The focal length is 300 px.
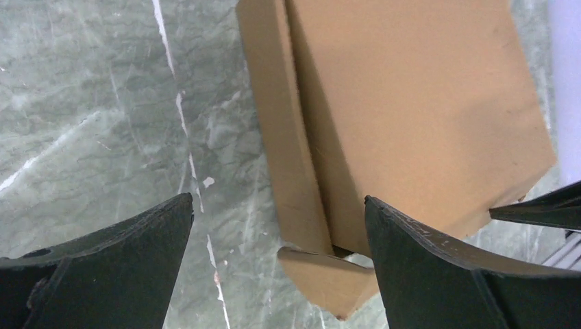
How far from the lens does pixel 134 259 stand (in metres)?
0.094

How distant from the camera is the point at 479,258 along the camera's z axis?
0.241 feet

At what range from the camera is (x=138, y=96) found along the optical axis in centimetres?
18.6

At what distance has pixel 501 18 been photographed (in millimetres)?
278

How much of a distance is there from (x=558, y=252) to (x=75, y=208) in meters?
0.685

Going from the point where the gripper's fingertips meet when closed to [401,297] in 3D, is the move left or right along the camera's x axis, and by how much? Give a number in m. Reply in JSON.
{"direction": "right", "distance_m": 0.044}

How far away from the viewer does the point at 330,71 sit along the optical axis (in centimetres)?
17.0

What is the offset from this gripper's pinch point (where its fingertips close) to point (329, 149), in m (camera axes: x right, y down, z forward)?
(0.030, -0.028, 0.024)

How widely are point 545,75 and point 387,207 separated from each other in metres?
0.537

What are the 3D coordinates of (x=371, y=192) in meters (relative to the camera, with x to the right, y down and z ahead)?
(0.048, 0.015, 0.173)

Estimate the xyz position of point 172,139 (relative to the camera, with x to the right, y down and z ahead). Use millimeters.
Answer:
(-78, -18, 196)

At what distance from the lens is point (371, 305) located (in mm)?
288

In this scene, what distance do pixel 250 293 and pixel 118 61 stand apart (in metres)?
0.184

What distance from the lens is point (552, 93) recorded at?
0.489 metres

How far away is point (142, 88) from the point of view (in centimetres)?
18.6

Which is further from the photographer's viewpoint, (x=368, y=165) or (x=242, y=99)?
(x=242, y=99)

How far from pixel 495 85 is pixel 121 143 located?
300mm

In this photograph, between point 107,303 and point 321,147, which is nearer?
point 107,303

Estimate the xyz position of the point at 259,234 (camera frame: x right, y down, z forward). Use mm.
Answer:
(-23, 52, 228)

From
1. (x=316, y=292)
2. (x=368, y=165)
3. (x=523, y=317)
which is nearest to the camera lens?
(x=523, y=317)

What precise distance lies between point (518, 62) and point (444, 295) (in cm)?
31.0

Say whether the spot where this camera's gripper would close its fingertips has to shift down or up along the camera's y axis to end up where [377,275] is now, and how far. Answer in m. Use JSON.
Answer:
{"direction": "down", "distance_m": 0.029}

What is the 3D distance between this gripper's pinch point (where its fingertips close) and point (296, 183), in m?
0.048

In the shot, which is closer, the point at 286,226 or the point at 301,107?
the point at 301,107

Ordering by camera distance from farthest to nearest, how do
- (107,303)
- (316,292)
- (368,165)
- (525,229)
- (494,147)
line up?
(525,229), (494,147), (316,292), (368,165), (107,303)

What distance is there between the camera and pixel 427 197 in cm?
19.6

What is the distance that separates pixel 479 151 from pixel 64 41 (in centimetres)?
29.3
